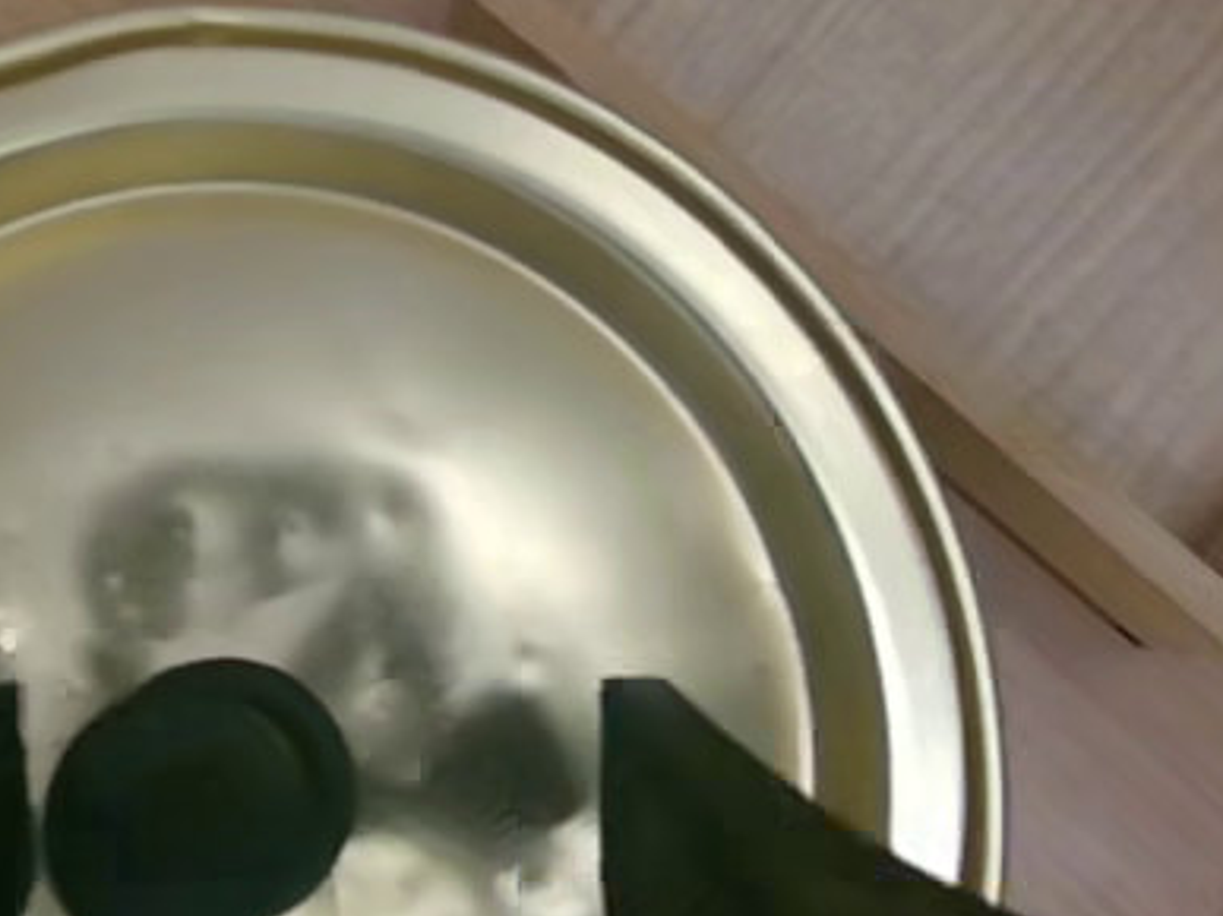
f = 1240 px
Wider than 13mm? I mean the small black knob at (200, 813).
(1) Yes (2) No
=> 1
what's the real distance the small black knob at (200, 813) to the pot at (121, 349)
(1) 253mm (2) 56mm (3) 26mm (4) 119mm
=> 2
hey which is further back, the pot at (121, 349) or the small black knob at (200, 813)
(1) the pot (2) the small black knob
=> 1
